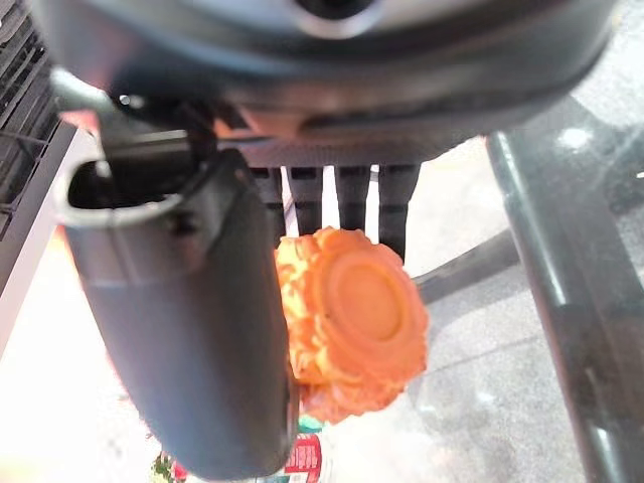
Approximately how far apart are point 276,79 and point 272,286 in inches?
1.52

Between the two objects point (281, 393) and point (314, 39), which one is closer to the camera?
point (314, 39)

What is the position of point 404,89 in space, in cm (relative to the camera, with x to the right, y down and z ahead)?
(1.3, -2.5, 4.8)

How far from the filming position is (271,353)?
0.067 meters

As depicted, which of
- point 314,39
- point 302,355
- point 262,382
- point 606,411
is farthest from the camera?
point 606,411

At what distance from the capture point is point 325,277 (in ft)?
0.402

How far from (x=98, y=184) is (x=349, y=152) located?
0.053 meters

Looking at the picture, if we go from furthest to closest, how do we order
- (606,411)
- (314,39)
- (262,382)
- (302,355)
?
(606,411) > (302,355) > (262,382) > (314,39)

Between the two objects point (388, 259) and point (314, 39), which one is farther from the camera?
point (388, 259)

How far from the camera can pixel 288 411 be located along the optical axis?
3.13 inches

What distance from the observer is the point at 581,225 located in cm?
18.4

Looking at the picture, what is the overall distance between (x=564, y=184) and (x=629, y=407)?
13.2 cm

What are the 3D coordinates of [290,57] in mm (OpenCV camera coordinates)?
(-4, -27, 43)

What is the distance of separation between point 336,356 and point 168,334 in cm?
7.0

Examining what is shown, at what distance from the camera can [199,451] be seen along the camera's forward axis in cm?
6.4

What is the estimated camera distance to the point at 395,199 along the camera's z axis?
12.6 centimetres

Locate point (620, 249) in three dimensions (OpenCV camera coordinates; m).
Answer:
(0.163, -0.001, 0.163)

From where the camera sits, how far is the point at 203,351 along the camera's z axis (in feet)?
0.179

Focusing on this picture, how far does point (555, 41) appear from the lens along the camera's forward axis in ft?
0.148

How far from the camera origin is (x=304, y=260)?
0.404 feet

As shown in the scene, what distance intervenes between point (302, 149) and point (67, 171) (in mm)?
46

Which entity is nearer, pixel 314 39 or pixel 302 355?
pixel 314 39

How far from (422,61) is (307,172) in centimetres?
7.4
